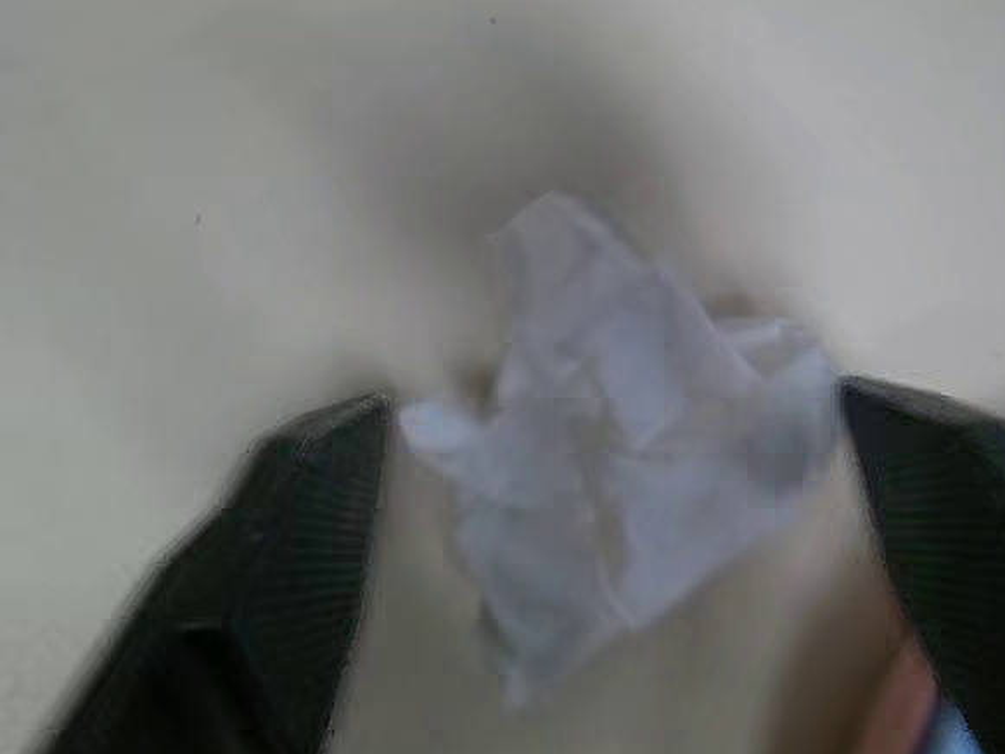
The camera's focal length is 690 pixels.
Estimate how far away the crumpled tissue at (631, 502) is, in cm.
9.8
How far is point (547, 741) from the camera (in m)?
0.092
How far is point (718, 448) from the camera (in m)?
0.096
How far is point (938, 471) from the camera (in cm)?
7.6
